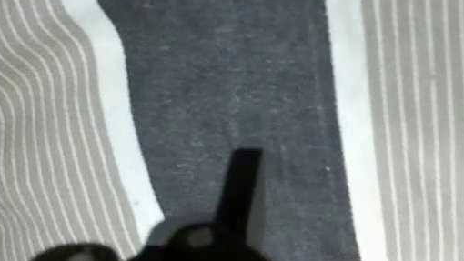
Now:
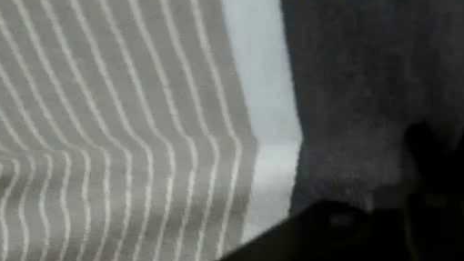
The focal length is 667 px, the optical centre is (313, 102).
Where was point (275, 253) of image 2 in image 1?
on the gripper
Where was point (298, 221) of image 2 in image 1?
on the gripper
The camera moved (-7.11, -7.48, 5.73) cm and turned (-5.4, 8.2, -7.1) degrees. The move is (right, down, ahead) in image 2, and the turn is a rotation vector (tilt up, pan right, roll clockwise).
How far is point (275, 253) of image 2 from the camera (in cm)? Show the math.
Same point in image 1: it moves with the camera, so can't triangulate
Depth by eye: about 10.9 cm
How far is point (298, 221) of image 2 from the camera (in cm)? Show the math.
Same point in image 1: it moves with the camera, so can't triangulate
Depth by eye: about 11.9 cm
